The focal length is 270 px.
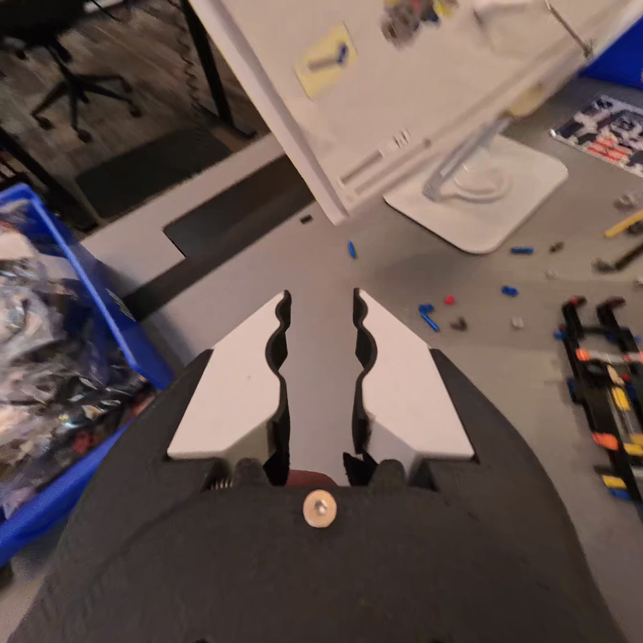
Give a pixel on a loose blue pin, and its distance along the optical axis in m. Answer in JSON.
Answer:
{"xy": [352, 249], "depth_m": 0.339}

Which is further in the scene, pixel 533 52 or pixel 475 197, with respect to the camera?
pixel 475 197

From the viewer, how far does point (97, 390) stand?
0.22 m

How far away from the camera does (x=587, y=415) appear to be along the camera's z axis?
23.9cm

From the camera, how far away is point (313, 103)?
17.0 centimetres

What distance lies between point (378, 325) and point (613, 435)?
0.27 metres

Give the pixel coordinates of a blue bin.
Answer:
[104,295]

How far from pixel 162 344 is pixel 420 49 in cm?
33.4

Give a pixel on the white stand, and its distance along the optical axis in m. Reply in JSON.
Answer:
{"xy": [487, 208], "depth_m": 0.355}

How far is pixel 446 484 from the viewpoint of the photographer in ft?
0.18

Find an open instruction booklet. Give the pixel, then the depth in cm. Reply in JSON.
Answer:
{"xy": [382, 87], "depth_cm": 16.6}

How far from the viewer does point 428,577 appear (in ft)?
0.14

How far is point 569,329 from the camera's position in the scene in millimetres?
271

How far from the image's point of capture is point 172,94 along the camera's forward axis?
1.96 metres

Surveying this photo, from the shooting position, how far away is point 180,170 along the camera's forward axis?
1553mm

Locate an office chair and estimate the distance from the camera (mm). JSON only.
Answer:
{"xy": [76, 87], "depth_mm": 1738}

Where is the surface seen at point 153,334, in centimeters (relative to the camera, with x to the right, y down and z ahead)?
(-19.3, 1.4, 31.0)

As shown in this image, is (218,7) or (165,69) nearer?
(218,7)

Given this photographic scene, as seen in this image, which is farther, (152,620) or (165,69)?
(165,69)

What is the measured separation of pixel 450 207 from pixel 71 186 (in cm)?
209.2

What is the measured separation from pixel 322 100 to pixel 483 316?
0.25 metres

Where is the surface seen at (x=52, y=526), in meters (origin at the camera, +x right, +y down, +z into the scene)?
(-0.212, 0.161, 0.212)
